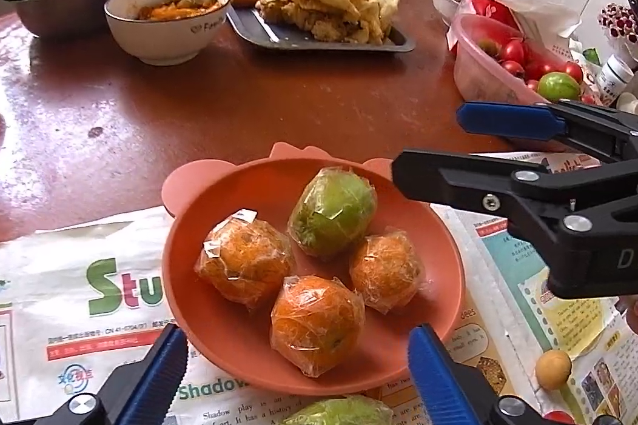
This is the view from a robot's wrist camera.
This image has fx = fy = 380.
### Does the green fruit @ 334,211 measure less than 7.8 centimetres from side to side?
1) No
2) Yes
2

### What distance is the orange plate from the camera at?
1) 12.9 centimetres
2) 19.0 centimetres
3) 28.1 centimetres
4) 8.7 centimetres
2

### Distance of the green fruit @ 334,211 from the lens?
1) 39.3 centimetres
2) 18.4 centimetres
2

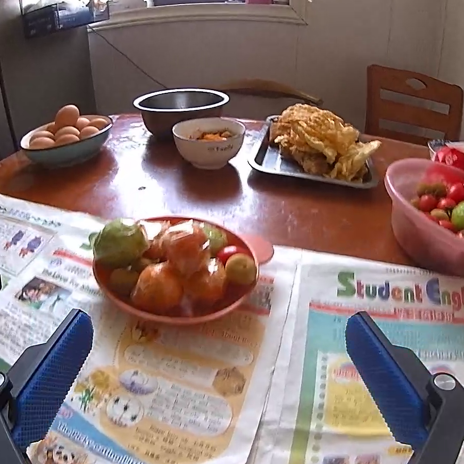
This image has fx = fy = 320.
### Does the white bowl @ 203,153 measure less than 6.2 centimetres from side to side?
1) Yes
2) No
2

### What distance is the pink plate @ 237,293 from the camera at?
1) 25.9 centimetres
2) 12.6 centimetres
1

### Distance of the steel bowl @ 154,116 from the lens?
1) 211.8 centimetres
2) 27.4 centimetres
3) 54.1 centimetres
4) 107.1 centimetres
3

